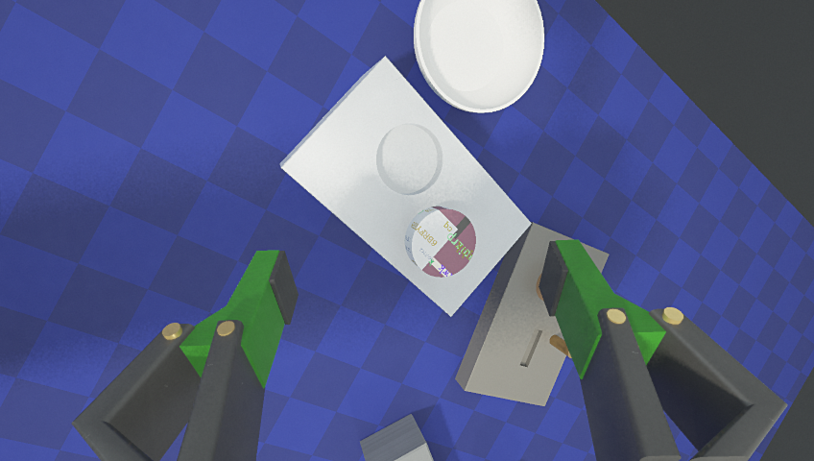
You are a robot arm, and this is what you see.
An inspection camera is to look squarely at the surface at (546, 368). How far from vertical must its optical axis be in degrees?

0 degrees

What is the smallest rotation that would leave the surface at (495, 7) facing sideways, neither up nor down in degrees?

50 degrees

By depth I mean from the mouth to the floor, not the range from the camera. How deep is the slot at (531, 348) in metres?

0.004 metres

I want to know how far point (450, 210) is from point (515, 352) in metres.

0.167 metres

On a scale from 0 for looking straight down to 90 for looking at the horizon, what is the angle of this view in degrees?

22 degrees

